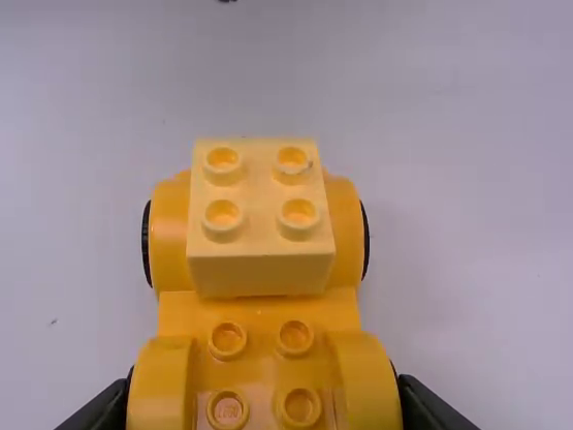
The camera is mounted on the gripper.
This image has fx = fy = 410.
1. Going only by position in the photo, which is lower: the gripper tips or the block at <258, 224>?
The gripper tips are lower in the photo.
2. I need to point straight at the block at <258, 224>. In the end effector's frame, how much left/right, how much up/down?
It's 0.2 centimeters to the left and 4.0 centimeters up.
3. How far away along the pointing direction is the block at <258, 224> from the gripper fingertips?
Roughly 1.2 centimeters ahead of the tips.
